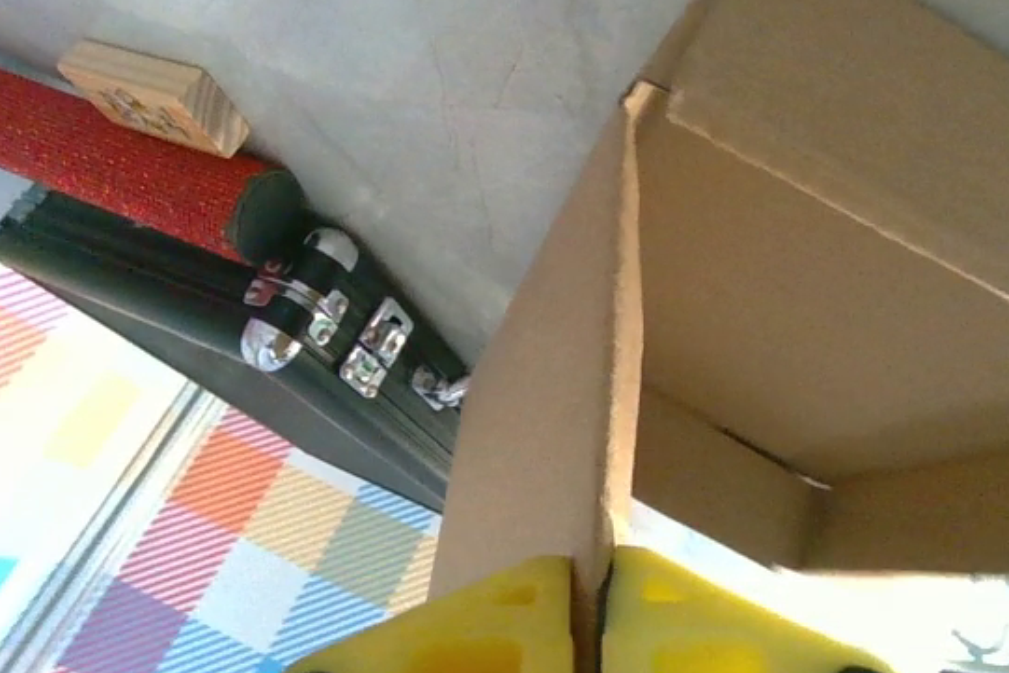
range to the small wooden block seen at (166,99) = 235 mm
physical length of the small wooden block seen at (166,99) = 65 mm
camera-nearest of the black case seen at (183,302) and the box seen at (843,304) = The box
